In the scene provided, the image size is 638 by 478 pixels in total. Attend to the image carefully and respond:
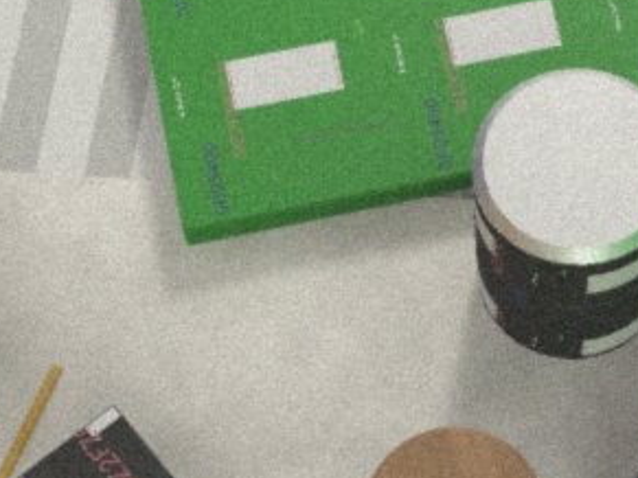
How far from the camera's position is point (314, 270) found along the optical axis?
32.45 inches

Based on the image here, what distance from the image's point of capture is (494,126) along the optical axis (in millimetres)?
720

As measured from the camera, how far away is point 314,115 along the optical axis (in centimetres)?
83.3

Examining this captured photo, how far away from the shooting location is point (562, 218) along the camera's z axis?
2.312ft

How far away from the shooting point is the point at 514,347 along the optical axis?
2.640 feet

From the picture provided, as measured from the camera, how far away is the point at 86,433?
76.9cm
